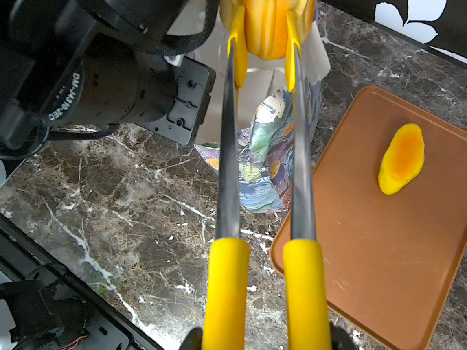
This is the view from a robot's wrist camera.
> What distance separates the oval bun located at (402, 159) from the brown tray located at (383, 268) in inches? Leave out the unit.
6.7
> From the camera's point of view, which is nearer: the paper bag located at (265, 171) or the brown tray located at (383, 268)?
paper bag
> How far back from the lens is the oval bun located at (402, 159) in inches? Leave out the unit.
17.9
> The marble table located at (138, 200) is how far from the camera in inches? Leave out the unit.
19.2
